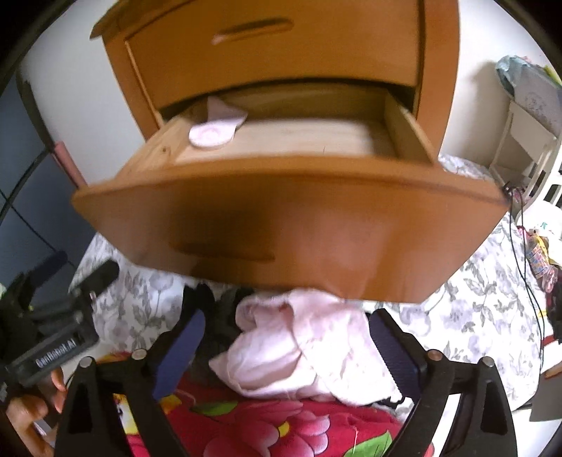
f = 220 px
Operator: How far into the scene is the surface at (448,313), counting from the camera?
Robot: about 0.274 m
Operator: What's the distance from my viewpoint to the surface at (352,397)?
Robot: about 0.161 m
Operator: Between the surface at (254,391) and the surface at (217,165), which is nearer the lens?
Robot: the surface at (217,165)
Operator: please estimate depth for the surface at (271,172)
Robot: about 0.095 m
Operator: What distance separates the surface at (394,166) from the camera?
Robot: about 0.085 m
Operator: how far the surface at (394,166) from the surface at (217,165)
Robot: about 0.089 m
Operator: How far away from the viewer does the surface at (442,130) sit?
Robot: about 0.192 m
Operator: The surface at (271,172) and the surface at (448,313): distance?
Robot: about 0.366 m
